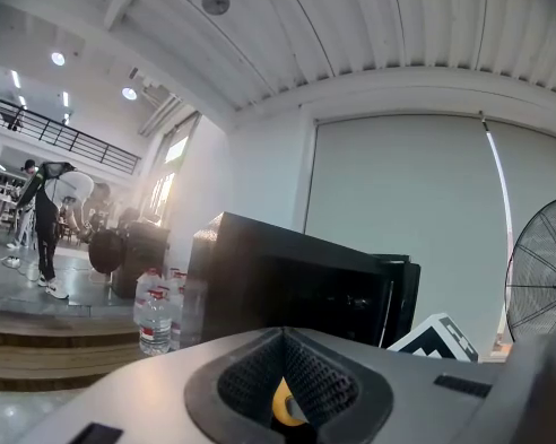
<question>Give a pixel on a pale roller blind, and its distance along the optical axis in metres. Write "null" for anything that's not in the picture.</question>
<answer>[396, 184], 1.35 m</answer>
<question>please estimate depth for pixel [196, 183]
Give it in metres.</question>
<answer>About 2.63 m</answer>
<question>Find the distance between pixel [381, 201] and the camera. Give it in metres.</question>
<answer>About 1.38 m</answer>
